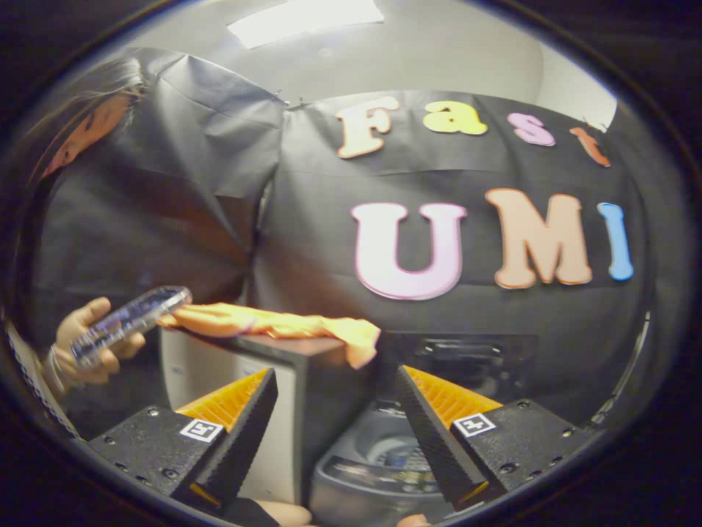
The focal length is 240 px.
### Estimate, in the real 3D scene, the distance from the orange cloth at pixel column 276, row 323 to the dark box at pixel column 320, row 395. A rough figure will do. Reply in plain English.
Straight-line distance, the orange cloth at pixel column 276, row 323 to the dark box at pixel column 320, row 395: 12 cm.

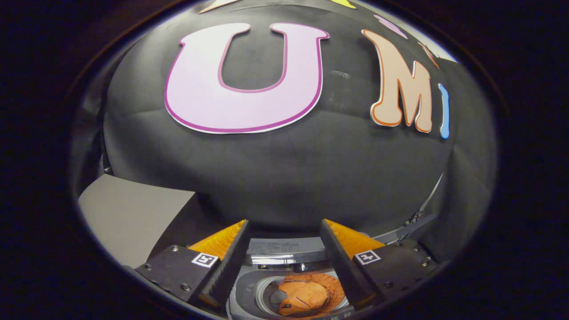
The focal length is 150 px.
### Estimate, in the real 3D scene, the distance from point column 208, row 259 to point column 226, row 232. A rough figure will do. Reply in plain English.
Straight-line distance, point column 208, row 259 to point column 226, row 232: 5 cm.

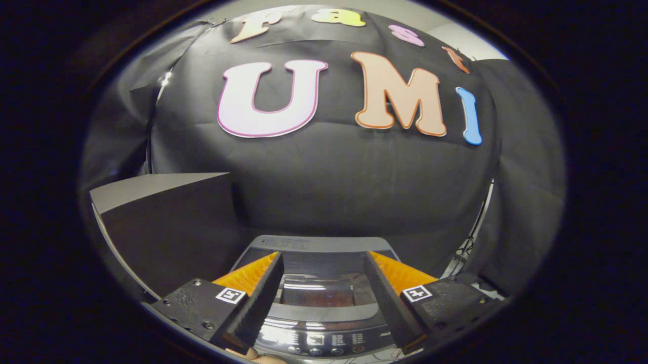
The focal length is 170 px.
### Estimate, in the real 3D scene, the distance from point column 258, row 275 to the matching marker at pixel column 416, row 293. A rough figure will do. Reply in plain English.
Straight-line distance, point column 258, row 275 to the matching marker at pixel column 416, row 293: 11 cm.

